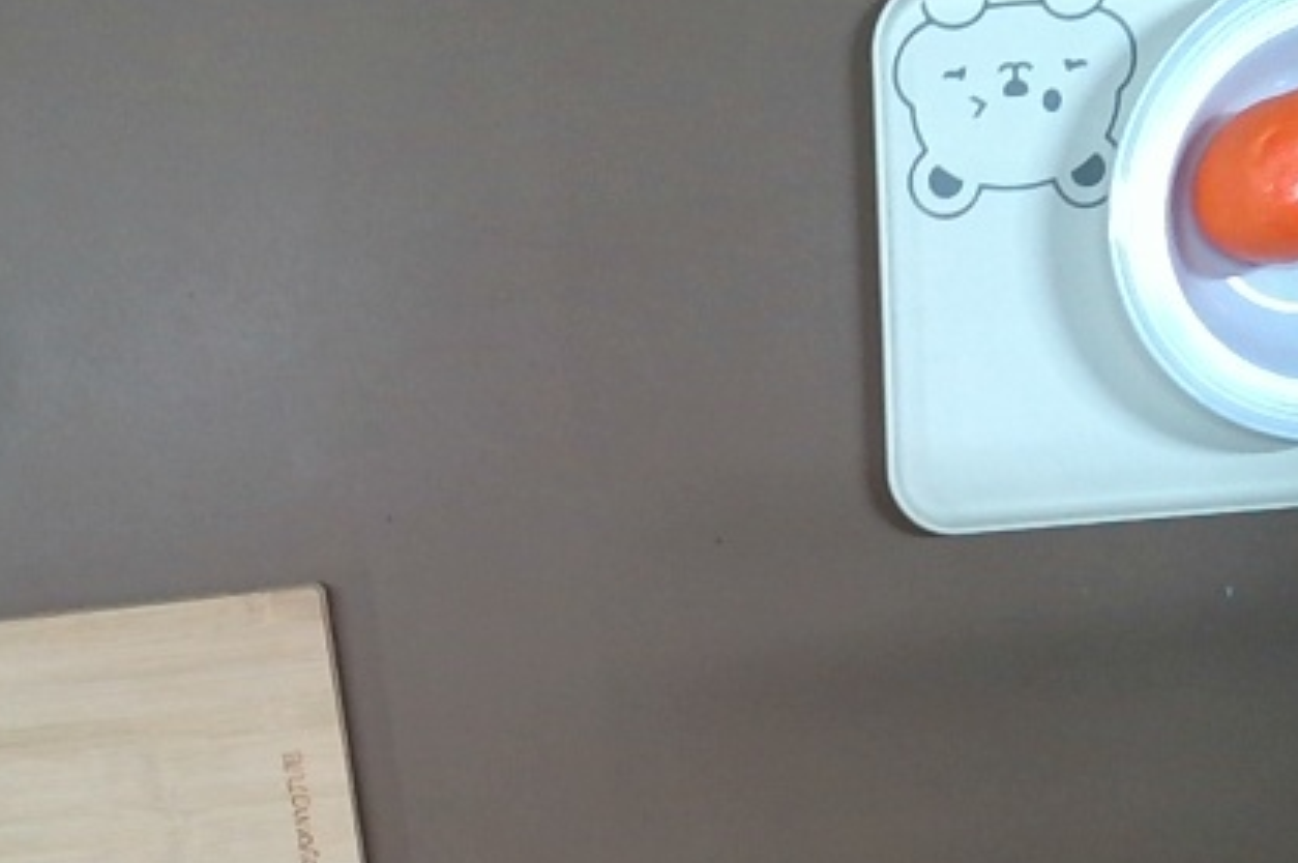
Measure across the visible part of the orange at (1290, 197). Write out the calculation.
Real size ~ 7.4 cm
Endpoints: (1290, 91), (1290, 259)
Apparent size = 259 - 91 = 168 px
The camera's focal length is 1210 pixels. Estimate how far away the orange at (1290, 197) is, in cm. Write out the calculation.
Depth = focal length * real size / apparent size = 1210 * 7.4 / 168 = 53.3 cm
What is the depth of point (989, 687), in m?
0.62
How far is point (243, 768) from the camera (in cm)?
62.1
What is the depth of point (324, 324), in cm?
59.8
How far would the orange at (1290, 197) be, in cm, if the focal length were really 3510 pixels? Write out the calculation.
Depth = focal length * real size / apparent size = 3510 * 7.4 / 168 = 154.6 cm
